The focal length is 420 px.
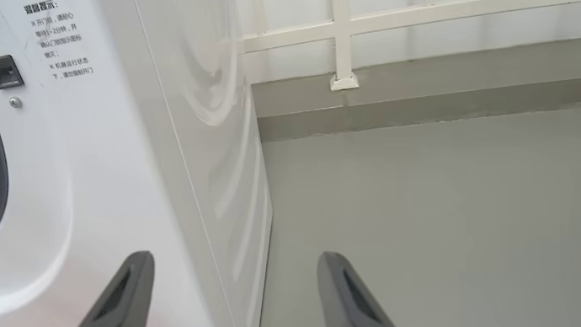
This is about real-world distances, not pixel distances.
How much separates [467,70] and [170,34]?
43.35 inches

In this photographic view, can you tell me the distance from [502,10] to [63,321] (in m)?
1.270

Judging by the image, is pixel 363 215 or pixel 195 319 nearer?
pixel 195 319

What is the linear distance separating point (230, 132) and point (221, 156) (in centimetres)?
7.9

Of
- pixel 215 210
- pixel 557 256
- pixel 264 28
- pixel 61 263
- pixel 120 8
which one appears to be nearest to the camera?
pixel 120 8

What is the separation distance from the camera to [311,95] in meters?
1.298

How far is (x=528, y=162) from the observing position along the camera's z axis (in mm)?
975

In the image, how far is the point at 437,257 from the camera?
0.752 metres

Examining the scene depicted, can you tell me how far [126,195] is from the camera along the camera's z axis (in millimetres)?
317

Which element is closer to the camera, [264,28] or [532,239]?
[532,239]

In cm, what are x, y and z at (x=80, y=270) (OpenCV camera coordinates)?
(-20.2, 10.1, 36.3)

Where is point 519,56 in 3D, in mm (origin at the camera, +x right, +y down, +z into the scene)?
(633, -292, 1321)

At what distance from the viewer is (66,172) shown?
312 mm

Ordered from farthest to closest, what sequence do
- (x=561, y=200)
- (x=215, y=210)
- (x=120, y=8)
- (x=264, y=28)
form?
(x=264, y=28), (x=561, y=200), (x=215, y=210), (x=120, y=8)

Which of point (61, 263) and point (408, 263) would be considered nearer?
point (61, 263)

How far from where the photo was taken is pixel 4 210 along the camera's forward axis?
0.356m

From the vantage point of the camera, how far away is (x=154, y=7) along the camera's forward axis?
335mm

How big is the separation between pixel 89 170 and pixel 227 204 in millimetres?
221

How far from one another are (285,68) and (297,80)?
0.055 m

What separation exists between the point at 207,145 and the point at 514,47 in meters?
1.237

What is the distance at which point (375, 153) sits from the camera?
1098mm

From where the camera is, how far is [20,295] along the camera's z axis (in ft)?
1.308

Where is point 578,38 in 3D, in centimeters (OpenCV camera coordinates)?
(81.9, -35.1, 137.3)
